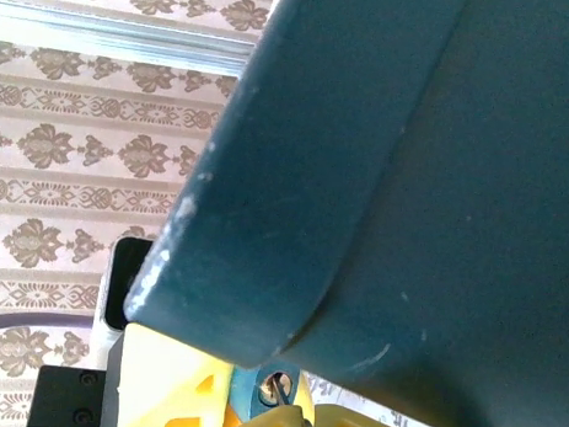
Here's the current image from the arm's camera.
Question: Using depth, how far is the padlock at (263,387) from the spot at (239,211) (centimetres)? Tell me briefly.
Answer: Looks like 6.3 cm.

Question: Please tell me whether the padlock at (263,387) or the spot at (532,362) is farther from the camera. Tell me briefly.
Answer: Farther: the padlock at (263,387)

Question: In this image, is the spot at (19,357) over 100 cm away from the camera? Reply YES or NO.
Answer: NO

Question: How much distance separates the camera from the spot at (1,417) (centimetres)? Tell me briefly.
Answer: 59.2 cm.

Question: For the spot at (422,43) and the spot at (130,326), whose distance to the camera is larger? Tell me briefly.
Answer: The spot at (130,326), I'd say.

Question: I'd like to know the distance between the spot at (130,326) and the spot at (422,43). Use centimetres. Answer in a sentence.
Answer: I'd say 10.9 cm.

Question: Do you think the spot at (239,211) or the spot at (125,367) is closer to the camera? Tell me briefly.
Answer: The spot at (239,211).

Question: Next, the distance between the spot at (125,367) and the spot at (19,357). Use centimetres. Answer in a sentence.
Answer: My estimate is 59.6 cm.

